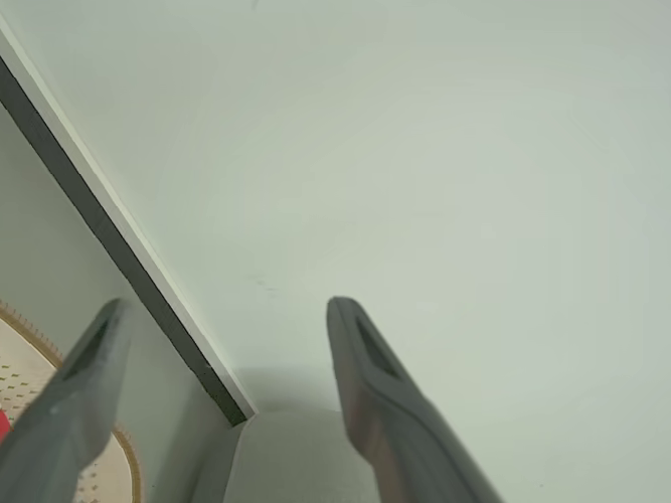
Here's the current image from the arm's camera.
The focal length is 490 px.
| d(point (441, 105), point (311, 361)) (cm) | 44 |
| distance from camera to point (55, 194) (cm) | 61 |
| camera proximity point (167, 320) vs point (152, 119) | point (152, 119) |
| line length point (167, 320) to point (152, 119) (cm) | 33 |
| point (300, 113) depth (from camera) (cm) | 59 |
